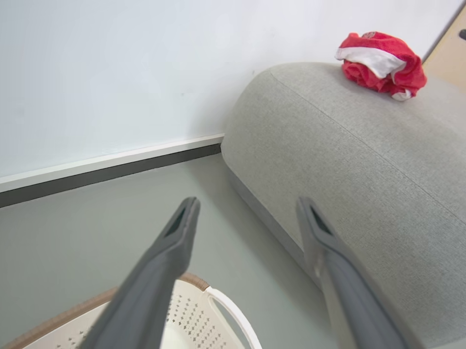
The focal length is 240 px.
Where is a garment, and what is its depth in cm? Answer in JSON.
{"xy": [383, 66], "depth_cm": 37.1}
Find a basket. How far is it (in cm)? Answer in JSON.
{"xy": [197, 327], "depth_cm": 35.6}
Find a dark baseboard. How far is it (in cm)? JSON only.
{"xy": [83, 181], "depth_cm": 51.9}
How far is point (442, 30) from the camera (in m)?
1.164
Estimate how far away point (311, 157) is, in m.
0.385
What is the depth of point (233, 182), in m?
0.581
